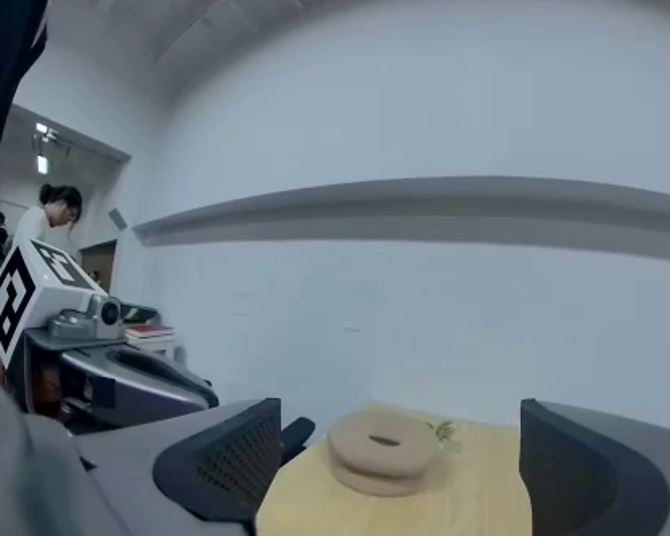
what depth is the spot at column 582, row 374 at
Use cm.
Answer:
That's 44.1cm.
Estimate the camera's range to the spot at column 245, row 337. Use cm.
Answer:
I'd estimate 118.1cm.
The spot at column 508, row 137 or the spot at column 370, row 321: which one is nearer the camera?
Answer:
the spot at column 508, row 137
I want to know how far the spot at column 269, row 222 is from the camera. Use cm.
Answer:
I'd estimate 120.0cm.
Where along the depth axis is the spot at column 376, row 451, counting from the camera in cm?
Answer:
38.0cm or so.
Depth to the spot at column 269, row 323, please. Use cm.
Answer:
Somewhere near 110.4cm.
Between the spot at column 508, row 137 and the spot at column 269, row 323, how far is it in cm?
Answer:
About 115.6cm apart.
